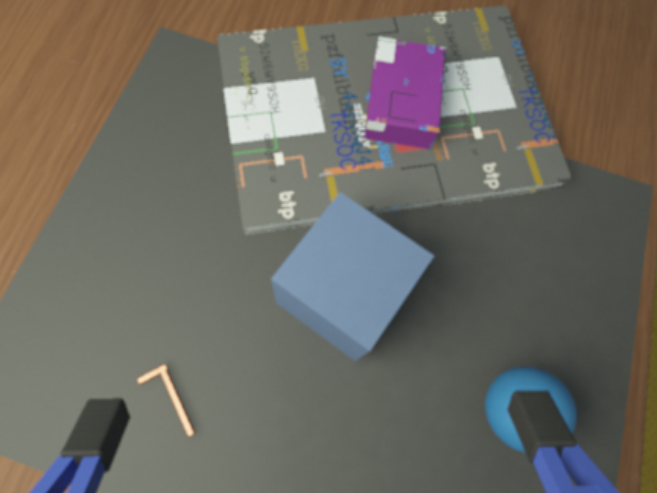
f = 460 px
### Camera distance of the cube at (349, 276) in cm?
approximately 21.9 cm

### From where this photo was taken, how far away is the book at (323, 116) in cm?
approximately 30.0 cm

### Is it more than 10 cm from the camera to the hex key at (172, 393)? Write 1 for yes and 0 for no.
1

